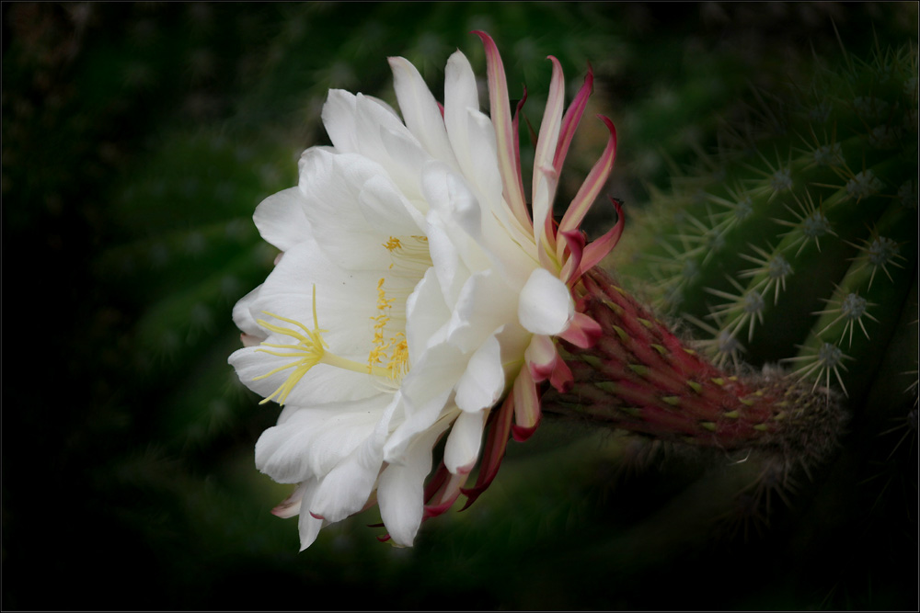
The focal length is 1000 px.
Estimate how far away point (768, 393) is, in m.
0.361
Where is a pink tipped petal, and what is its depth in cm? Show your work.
Pixel: (504, 130)
Endpoints: (484, 32), (523, 225)
Size in pixels = sqrt((523 - 484)^2 + (225 - 32)^2) = 197 px
True size: about 6.1 cm
Depth = focal length * true size / size in pixels = 1000 * 6.1 / 197 = 31.0 cm
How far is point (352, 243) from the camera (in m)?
0.323
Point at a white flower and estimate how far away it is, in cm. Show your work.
Pixel: (413, 297)
Endpoints: (303, 547), (498, 54)
Size in pixels = sqrt((498 - 303)^2 + (547 - 54)^2) = 530 px
True size: about 16.1 cm
Depth = focal length * true size / size in pixels = 1000 * 16.1 / 530 = 30.4 cm
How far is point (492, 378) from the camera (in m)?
0.275
